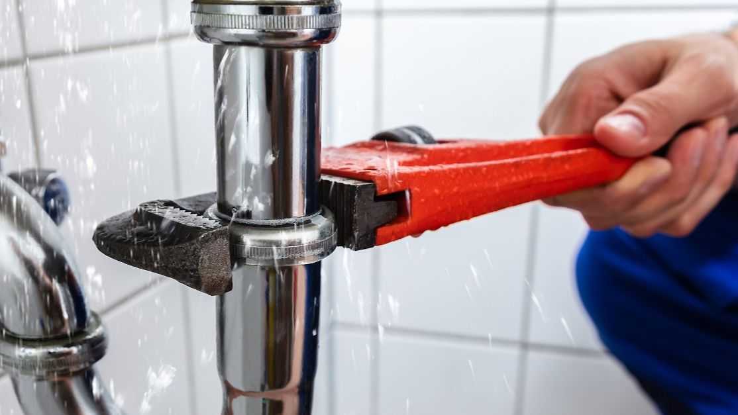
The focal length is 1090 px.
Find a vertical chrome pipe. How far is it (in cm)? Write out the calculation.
Location: (267, 130)
Endpoints: (266, 47), (269, 219)
Apparent size = √((269 − 266)² + (219 − 47)²) = 172 px
True size ≈ 5.2 cm
Distance from the camera = focal length × true size ÷ apparent size = 1090 × 5.2 ÷ 172 = 33.0 cm
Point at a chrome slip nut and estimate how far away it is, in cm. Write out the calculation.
Location: (283, 240)
Endpoints: (230, 243), (337, 235)
Apparent size = √((337 − 230)² + (243 − 235)²) = 107 px
True size ≈ 3.3 cm
Distance from the camera = focal length × true size ÷ apparent size = 1090 × 3.3 ÷ 107 = 33.6 cm
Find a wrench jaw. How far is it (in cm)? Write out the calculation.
Location: (207, 237)
Endpoints: (101, 250), (398, 208)
Apparent size = √((398 − 101)² + (250 − 208)²) = 300 px
True size ≈ 9.0 cm
Distance from the camera = focal length × true size ÷ apparent size = 1090 × 9.0 ÷ 300 = 32.7 cm
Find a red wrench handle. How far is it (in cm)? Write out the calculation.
Location: (471, 175)
Endpoints: (327, 173), (634, 160)
Apparent size = √((634 − 327)² + (173 − 160)²) = 307 px
True size ≈ 11.6 cm
Distance from the camera = focal length × true size ÷ apparent size = 1090 × 11.6 ÷ 307 = 41.2 cm
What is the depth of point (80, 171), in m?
0.450
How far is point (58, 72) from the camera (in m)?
0.437
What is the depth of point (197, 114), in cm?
56.0
